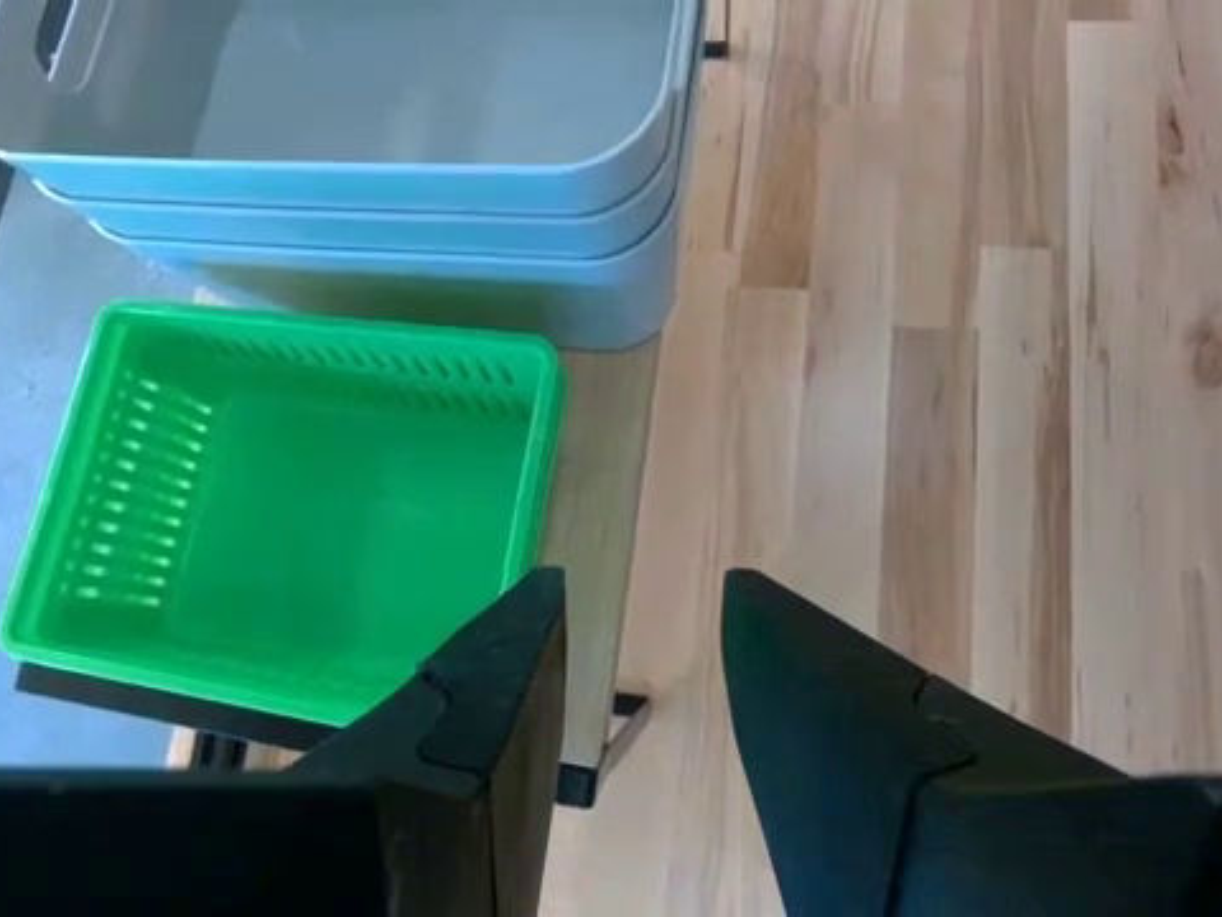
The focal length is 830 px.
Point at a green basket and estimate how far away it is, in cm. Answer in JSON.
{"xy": [291, 513], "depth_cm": 30.4}
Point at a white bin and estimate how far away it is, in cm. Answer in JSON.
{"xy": [479, 105], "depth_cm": 29.3}
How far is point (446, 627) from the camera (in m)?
0.285
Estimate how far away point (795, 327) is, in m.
0.452
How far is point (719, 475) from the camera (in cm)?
43.9
